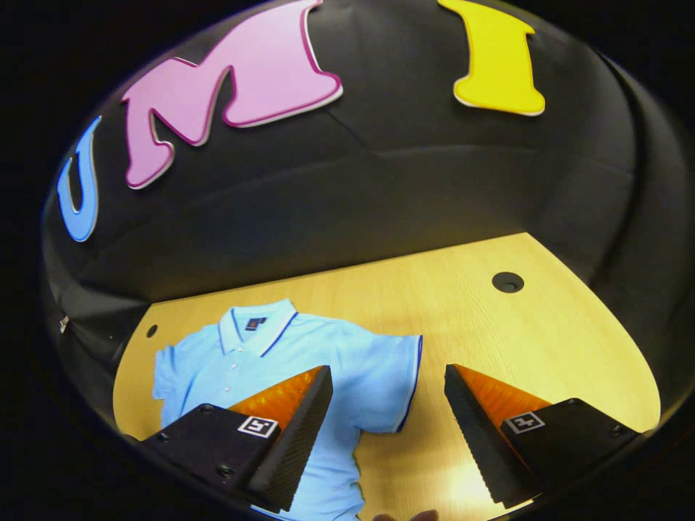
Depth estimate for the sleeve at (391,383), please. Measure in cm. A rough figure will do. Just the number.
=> 23
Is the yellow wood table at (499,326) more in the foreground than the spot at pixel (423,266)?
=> Yes
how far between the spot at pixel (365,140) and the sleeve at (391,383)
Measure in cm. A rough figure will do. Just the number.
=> 35
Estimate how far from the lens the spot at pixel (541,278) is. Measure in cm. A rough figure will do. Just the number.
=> 28
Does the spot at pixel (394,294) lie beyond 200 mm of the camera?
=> Yes
